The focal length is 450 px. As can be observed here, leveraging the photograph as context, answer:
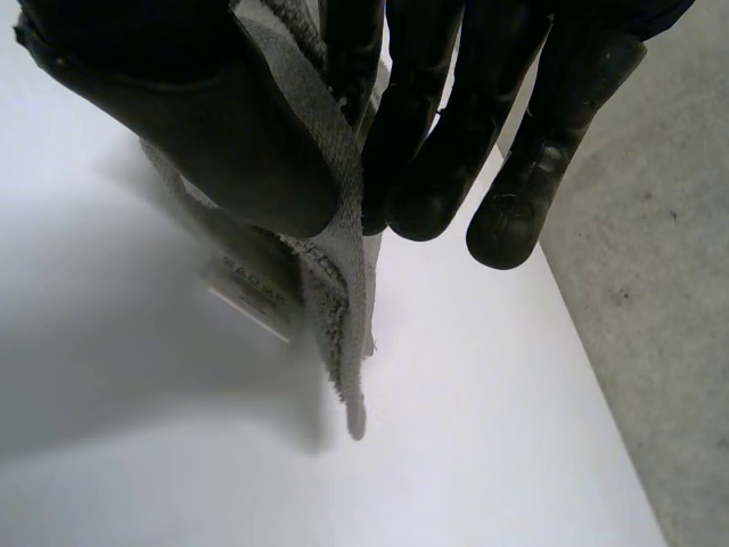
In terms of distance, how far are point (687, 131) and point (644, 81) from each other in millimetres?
91

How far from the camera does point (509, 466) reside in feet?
1.329

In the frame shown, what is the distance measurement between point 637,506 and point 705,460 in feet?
0.320

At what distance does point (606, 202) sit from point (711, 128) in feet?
0.464

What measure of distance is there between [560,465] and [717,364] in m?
0.250

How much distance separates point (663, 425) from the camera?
0.564 meters

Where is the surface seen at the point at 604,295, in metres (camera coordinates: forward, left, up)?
(0.615, -0.336, -0.036)

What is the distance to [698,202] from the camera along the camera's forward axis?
1.817 feet

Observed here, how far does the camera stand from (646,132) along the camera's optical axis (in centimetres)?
59.3

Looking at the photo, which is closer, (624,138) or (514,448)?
(514,448)

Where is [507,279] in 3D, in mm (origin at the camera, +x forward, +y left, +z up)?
(519, -170, -12)

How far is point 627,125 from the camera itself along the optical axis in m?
0.608

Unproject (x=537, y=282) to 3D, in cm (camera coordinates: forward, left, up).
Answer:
(58.5, -23.1, -1.6)

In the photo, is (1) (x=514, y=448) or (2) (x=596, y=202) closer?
(1) (x=514, y=448)

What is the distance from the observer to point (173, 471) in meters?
0.236

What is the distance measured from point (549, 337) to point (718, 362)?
20.2cm

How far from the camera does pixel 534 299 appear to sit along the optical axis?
55.6cm

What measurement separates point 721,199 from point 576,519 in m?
0.413

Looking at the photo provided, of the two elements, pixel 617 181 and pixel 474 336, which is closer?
pixel 474 336

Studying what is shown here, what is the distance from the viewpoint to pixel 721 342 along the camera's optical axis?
0.533m

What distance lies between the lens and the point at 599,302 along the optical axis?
2.026 feet
